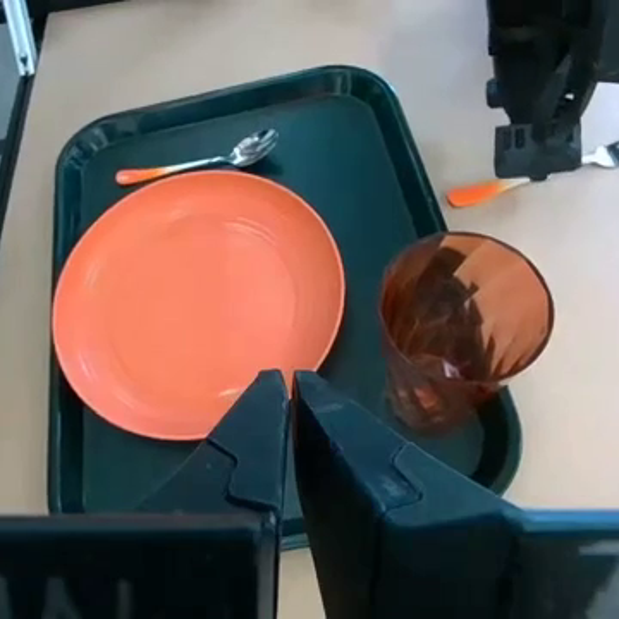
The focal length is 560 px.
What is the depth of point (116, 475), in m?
0.441
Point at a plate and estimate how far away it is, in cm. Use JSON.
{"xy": [200, 294], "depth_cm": 50.0}
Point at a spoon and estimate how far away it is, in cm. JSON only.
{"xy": [253, 148], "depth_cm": 57.0}
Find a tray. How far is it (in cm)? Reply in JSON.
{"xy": [344, 157], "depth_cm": 55.7}
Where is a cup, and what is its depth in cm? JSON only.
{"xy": [466, 301], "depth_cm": 37.8}
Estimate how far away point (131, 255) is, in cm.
52.9
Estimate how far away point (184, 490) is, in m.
0.063
